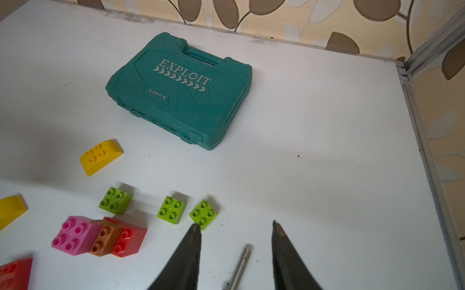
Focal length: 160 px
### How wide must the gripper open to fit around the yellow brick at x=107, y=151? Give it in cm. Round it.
4 centimetres

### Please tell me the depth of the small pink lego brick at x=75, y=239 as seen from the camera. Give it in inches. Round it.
8 inches

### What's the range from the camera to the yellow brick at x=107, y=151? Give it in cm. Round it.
30 centimetres

